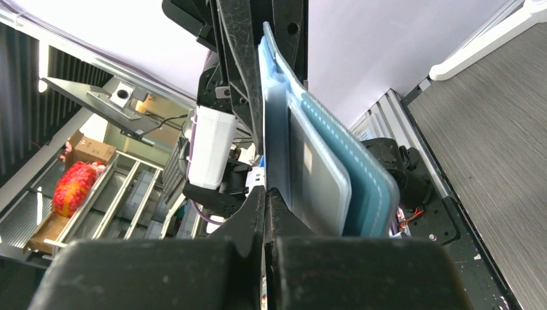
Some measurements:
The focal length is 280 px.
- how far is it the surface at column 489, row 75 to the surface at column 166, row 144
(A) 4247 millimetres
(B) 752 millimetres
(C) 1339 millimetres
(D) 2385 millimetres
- (A)
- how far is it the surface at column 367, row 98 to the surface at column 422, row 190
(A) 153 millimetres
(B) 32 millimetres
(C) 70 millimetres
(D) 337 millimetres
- (D)
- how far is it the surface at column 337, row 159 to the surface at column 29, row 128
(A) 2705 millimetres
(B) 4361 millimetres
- (B)
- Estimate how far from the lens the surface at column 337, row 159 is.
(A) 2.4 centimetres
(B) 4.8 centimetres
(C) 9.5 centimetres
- (C)
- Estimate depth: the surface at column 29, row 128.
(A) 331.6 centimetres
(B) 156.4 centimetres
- (A)
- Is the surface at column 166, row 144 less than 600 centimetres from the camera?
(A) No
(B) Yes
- (B)
